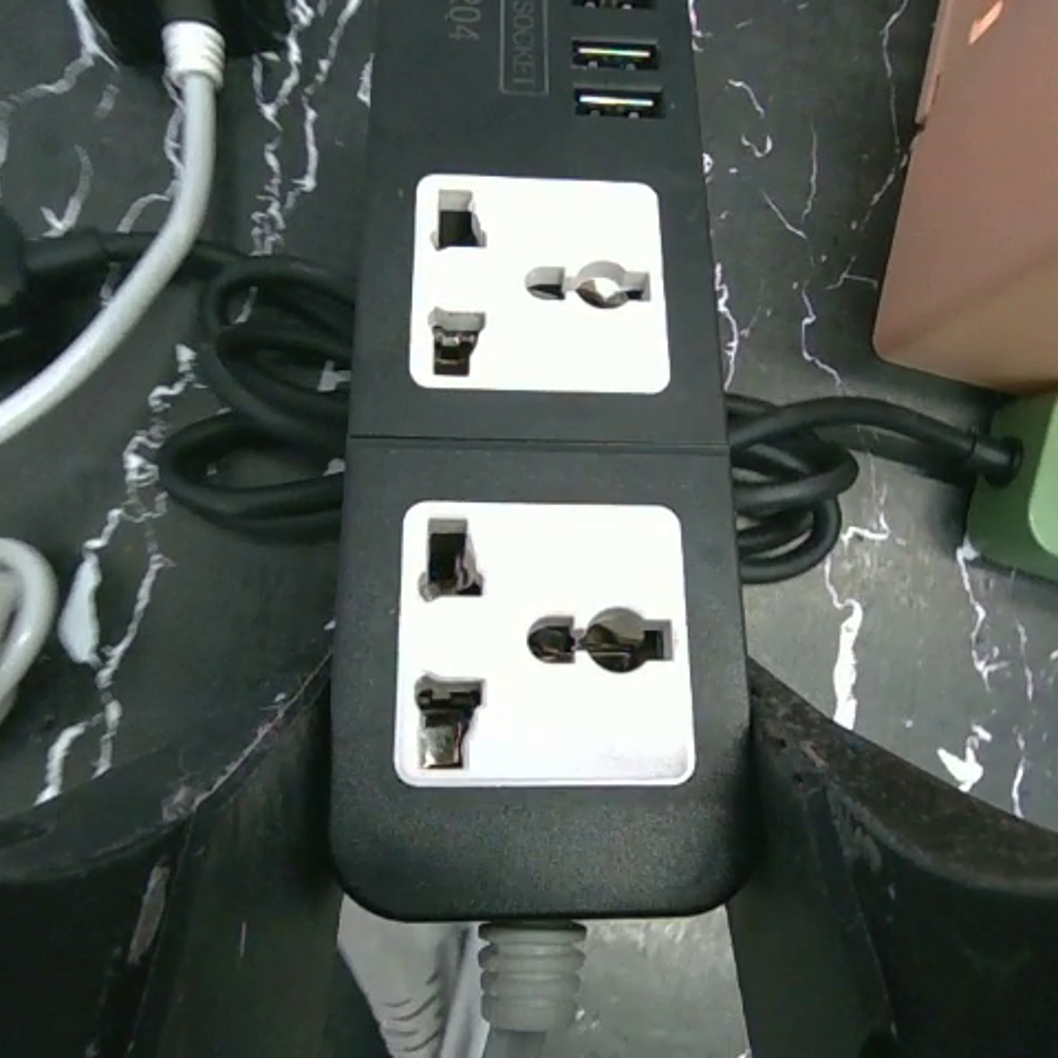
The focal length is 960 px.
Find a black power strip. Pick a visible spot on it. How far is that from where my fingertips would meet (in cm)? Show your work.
Where the fingertips would meet: pixel (533, 652), depth ≈ 14.9 cm
Black power strip: pixel (543, 799), depth ≈ 10.7 cm
Forward = object depth − fingertip depth = 10.7 − 14.9 = -4.2 cm
Right of the fingertips ≈ 0.2 cm
Down from the fingertips ≈ 1.1 cm
Total distance = √(forward² + right² + down²) = √((-4.2)² + 0.2² + 1.1²) = 4.3 cm
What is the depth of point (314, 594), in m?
0.246
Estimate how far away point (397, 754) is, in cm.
10.7
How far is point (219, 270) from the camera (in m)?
0.239
